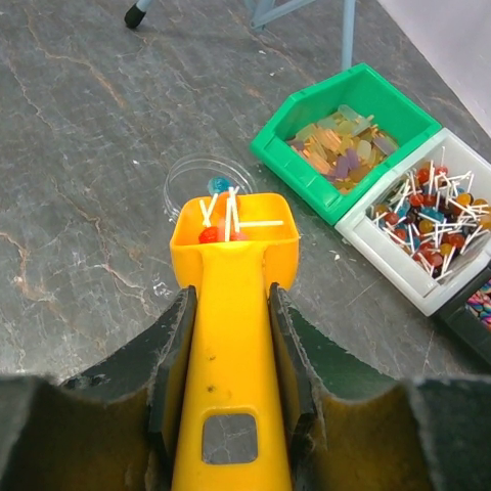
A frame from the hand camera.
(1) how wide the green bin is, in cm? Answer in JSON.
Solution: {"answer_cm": 11.9}
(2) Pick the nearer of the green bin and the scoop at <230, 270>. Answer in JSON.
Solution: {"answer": "scoop"}
